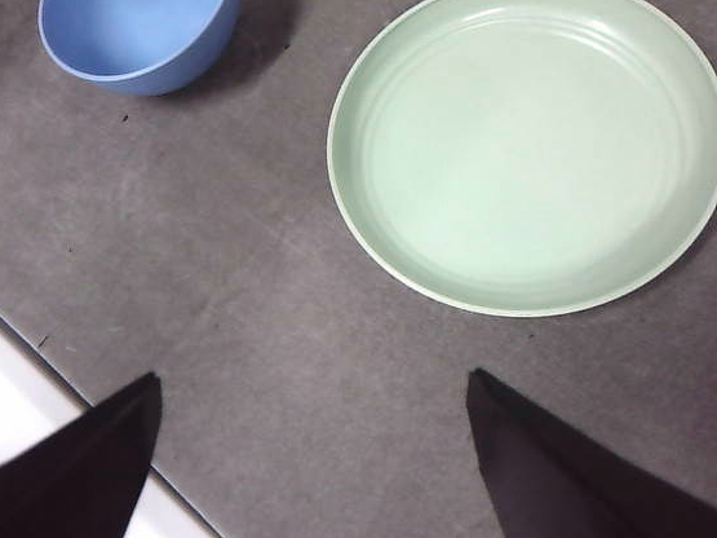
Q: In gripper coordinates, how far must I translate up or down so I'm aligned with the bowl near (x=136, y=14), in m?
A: up by 0.078 meters
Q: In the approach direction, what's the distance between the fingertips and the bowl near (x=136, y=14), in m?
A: 0.352 meters
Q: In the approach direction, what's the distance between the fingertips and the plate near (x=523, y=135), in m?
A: 0.228 meters
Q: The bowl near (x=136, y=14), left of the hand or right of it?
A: left
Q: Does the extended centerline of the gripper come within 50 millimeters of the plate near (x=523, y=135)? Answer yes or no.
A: no
